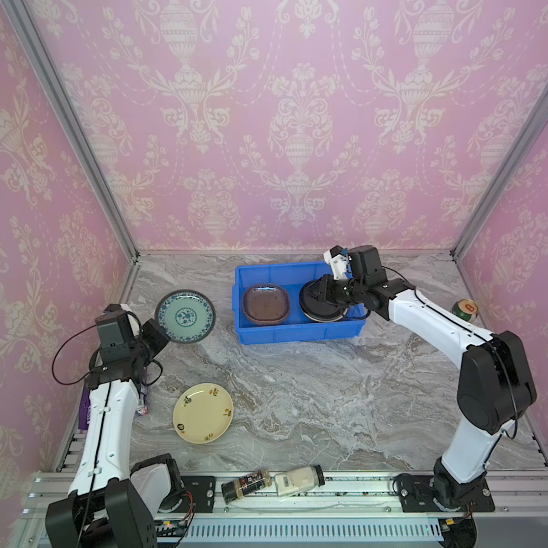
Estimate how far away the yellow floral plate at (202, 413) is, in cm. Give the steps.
Real size ~ 15.4 cm
Edges: (172, 413), (233, 413)
Size in pixels = 233 - 172 = 61 px
Focal length ~ 340 px
Distance from the camera = focal length * real size / size in pixels = 340 * 15.4 / 61 = 85.8 cm
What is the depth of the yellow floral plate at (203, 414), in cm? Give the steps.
Real size ~ 15.3 cm
Edges: (203, 382), (203, 445)
Size in pixels = 445 - 382 = 63 px
Distance from the camera = focal length * real size / size in pixels = 340 * 15.3 / 63 = 82.6 cm
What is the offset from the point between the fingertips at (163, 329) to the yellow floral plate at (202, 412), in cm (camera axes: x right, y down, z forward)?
9.3, 21.5, 2.4
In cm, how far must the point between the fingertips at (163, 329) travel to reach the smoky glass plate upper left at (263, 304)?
32.7
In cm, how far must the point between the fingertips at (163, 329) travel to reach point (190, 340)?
7.1
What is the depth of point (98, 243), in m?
1.06
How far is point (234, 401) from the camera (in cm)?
88.9
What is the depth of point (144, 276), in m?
1.18
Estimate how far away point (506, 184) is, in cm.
101.2
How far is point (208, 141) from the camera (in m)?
0.95
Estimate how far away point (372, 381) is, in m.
0.93
